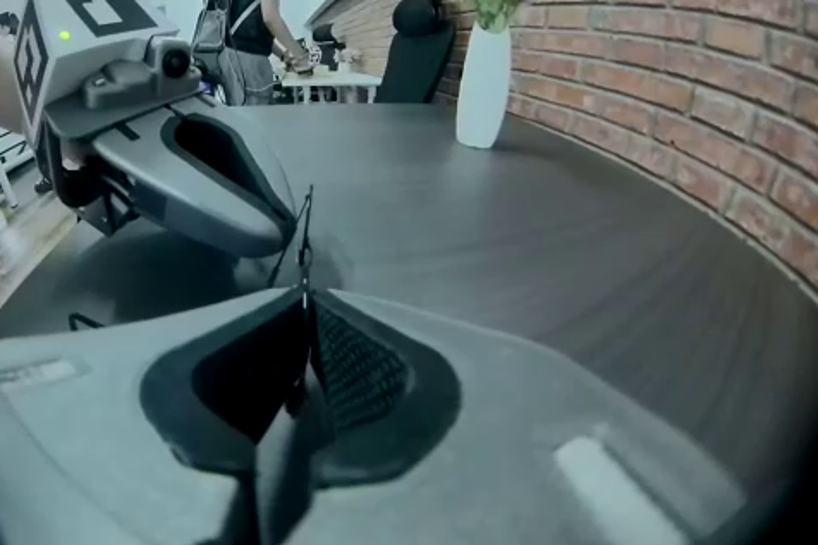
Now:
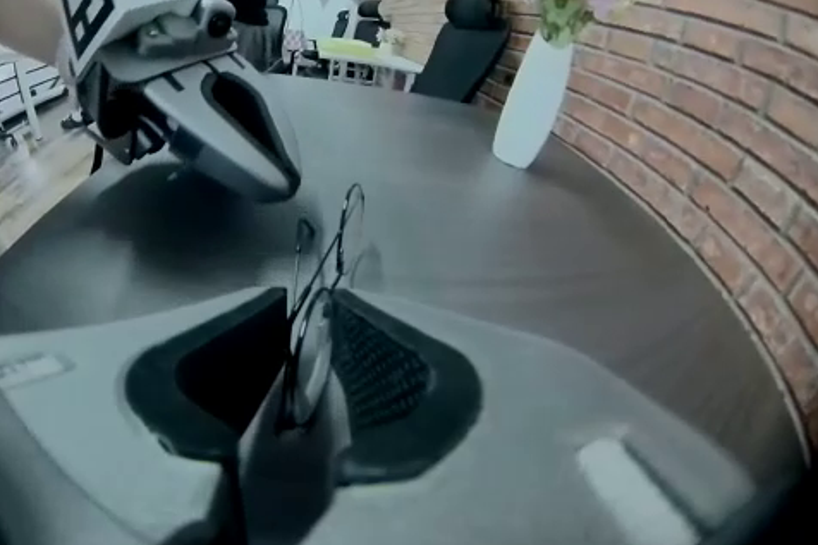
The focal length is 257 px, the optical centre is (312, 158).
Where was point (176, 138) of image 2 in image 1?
moved
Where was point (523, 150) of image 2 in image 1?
[484, 132]
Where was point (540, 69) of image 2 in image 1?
[483, 56]
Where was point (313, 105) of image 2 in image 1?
[281, 130]
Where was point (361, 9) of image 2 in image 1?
[315, 35]
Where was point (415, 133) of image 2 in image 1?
[382, 138]
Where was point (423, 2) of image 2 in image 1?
[372, 18]
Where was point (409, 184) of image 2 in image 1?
[385, 183]
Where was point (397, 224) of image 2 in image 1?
[380, 219]
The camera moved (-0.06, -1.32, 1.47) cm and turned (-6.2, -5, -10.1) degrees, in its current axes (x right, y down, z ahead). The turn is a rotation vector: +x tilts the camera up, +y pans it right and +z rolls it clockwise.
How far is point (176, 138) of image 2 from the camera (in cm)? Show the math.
In image 1: it moved, so can't triangulate
Estimated depth: about 13.8 cm
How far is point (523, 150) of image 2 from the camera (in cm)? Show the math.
In image 1: (484, 132)
Lens distortion: too large to triangulate
Estimated depth: about 31.8 cm
